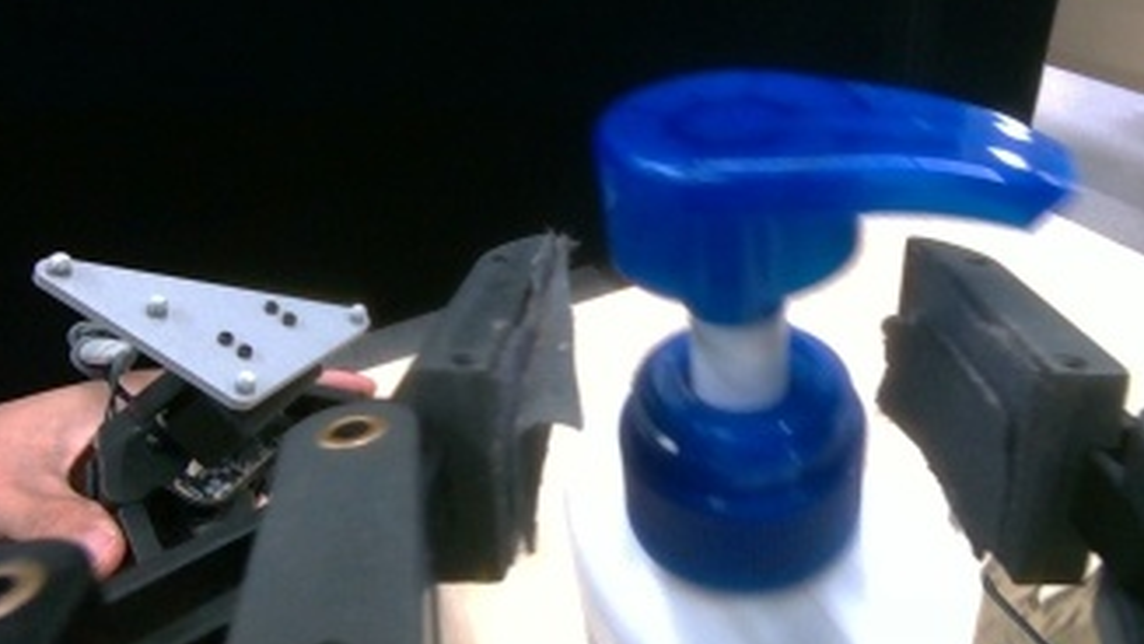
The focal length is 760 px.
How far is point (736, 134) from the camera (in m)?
0.082
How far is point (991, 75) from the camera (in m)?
1.363
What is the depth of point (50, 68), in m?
0.776
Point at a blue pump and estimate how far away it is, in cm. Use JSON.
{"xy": [750, 159], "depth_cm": 7.6}
